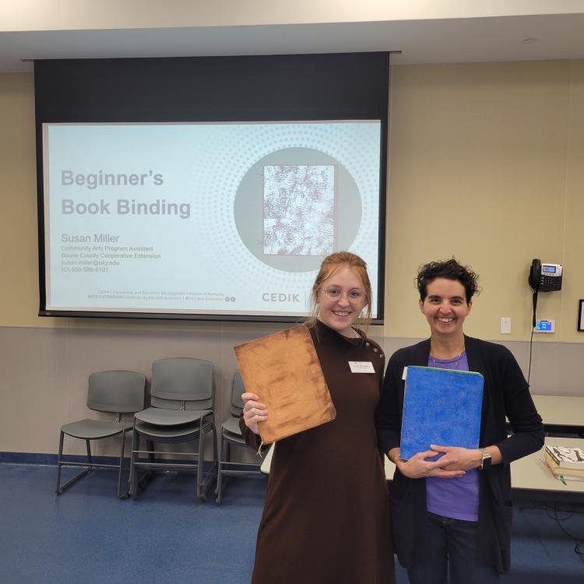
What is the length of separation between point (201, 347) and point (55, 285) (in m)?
1.27

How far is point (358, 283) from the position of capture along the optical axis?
133cm

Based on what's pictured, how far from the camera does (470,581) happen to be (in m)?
1.33

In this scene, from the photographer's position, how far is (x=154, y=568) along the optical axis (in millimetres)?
2559

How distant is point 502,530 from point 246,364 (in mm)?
864

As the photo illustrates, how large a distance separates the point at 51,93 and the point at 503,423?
12.6 ft

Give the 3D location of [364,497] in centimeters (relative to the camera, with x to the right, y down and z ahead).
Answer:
(20, 58, 128)

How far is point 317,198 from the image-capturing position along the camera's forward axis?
3453mm

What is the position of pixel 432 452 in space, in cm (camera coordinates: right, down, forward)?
(40, 45, 129)

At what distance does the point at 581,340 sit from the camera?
136 inches

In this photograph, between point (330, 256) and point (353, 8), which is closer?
point (330, 256)

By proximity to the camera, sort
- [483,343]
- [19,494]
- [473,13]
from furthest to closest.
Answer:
[19,494]
[473,13]
[483,343]

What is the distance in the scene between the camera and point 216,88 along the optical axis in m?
3.42

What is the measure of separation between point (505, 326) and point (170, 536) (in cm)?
281

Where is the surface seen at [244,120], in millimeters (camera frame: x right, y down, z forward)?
(-355, -1294, 3424)

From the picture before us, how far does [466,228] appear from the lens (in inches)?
138

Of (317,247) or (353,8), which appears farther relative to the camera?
(317,247)

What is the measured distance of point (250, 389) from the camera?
129 centimetres

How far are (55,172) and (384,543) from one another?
3.55 meters

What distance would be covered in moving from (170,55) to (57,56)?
0.87 metres

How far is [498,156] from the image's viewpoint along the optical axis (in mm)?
3447

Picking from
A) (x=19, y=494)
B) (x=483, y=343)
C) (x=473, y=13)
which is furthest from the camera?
(x=19, y=494)

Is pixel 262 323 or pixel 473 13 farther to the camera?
pixel 262 323
